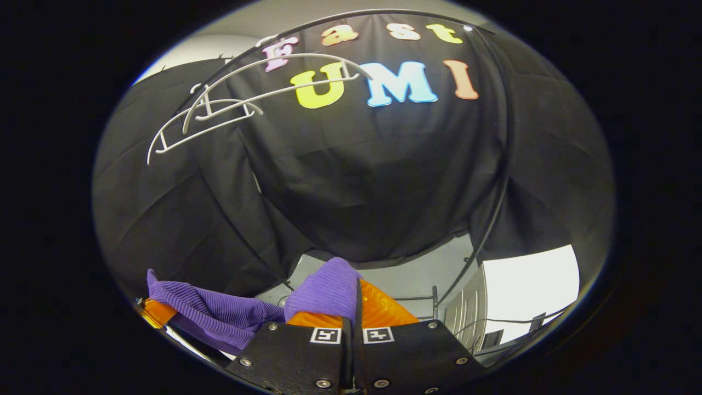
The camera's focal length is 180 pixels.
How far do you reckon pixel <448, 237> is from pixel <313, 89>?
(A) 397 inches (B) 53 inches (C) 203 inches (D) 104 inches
B
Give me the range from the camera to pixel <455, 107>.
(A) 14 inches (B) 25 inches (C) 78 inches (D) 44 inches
B
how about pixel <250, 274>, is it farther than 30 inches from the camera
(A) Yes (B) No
A
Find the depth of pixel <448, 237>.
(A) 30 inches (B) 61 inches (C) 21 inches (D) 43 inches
D
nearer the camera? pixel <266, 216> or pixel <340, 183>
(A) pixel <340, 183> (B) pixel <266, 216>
A
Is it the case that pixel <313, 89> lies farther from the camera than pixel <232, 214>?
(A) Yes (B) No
B
